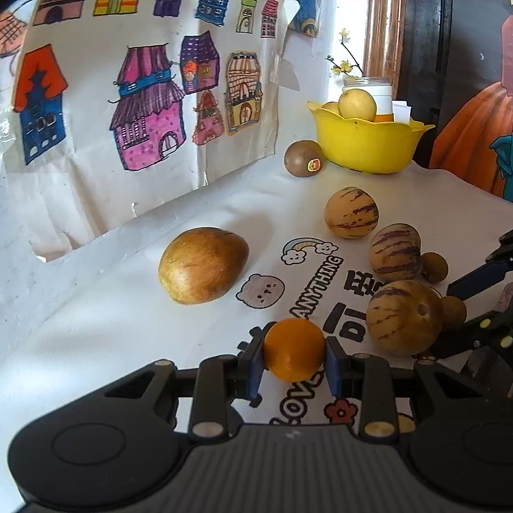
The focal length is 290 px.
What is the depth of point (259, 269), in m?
0.24
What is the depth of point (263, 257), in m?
0.26
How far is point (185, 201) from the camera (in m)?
0.29
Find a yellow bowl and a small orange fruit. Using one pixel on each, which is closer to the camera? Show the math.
Yellow bowl: pixel (360, 145), depth: about 40.4 cm
Small orange fruit: pixel (294, 349), depth: about 13.8 cm
Compare the depths: 13.8 < 40.4
Closer to the camera: small orange fruit
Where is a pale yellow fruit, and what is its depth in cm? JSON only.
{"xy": [355, 102], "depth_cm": 35.2}
